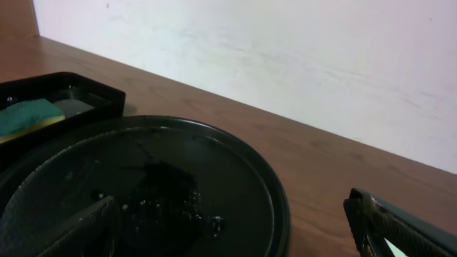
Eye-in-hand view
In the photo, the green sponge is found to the left of the gripper.
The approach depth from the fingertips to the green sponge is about 10 inches.
